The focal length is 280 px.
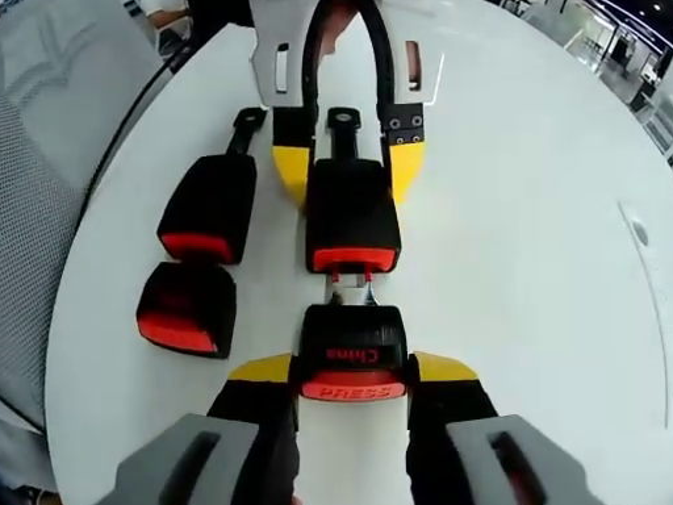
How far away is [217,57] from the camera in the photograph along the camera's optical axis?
0.302 meters

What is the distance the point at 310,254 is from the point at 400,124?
3.34 inches

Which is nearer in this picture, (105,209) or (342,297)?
(342,297)

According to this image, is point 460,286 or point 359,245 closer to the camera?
point 359,245

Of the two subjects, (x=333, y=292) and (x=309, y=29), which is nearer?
(x=309, y=29)

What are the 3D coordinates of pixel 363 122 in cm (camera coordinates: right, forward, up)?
(2.3, 22.1, 11.1)

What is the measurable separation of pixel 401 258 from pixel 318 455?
122mm

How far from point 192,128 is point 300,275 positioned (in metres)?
0.186

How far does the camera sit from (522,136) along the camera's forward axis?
237mm

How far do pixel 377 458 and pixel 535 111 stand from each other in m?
0.409

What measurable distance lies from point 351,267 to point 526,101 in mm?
350

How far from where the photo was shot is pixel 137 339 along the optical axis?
0.431ft

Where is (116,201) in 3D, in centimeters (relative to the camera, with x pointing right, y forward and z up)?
(-18.6, 17.9, 4.0)

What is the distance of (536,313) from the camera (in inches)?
6.01

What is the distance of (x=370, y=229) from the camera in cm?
14.1

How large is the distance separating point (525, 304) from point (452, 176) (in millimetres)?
112

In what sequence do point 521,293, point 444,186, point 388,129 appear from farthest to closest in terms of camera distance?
point 444,186
point 521,293
point 388,129

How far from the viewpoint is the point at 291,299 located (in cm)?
15.2

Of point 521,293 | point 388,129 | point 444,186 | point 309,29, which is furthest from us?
point 444,186

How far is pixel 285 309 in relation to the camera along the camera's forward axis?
14.9 cm

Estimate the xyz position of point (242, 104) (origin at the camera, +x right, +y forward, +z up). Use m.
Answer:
(-0.094, 0.239, 0.146)

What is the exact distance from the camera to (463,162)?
21.0 centimetres

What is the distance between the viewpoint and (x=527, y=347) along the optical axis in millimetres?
141
